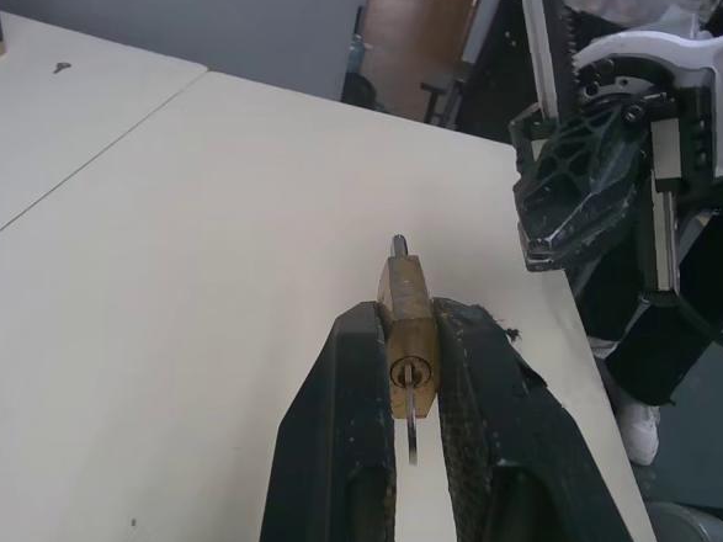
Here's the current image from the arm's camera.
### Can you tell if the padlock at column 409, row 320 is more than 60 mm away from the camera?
yes

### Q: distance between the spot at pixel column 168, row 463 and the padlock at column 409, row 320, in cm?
Straight line: 16.0 cm.

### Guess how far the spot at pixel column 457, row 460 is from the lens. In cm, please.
Its depth is about 7.5 cm.

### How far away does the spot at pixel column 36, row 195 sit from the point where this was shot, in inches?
It's 12.4 in away.

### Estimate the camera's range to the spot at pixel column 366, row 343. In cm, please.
The camera is 7.9 cm from the spot at pixel column 366, row 343.

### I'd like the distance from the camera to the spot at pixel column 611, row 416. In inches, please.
It's 11.0 in away.

